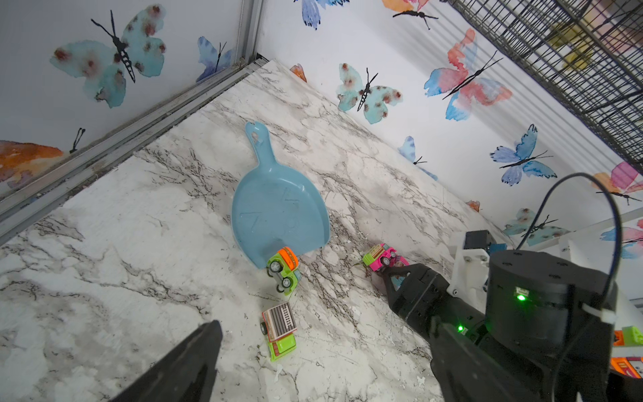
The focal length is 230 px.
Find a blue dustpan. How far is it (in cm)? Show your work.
Location: (280, 214)
Edge pixels: (232, 203), (305, 177)
Apparent span = √((305 - 232)² + (203 - 177)²) = 77 px
Physical span ≈ 11.9 cm
Distance from the camera = focal length · physical span / apparent span = 230 · 11.9 / 77 = 35.5 cm
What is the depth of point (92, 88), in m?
0.297
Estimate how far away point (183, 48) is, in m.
0.392
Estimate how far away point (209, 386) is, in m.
0.086
